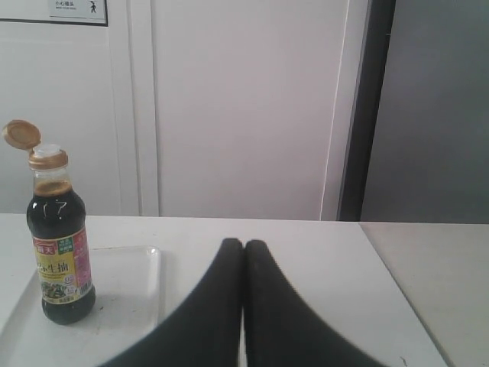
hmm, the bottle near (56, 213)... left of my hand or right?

left

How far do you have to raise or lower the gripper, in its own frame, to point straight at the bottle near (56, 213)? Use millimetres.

down: 140 millimetres

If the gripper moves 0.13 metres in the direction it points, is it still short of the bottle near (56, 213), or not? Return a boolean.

true

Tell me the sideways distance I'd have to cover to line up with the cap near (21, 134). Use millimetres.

left: 253 millimetres

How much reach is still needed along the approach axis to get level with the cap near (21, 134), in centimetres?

32.8 centimetres

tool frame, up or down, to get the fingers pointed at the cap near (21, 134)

down

